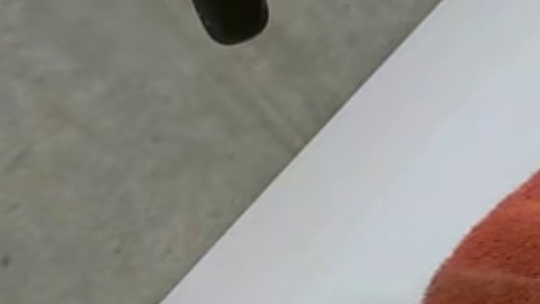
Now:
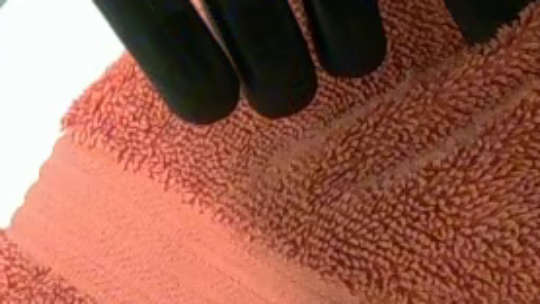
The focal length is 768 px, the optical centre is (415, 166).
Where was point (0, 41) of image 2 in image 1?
out of view
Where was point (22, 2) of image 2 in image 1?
out of view
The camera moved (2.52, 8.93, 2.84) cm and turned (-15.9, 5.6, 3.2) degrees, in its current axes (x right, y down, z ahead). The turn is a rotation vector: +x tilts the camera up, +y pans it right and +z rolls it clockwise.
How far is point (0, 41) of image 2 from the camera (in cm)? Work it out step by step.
Match in image 1: out of view, so can't triangulate
Estimated depth ~ 46.8 cm
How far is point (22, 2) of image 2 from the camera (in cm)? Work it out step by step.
Match in image 1: out of view, so can't triangulate
Estimated depth ~ 48.9 cm
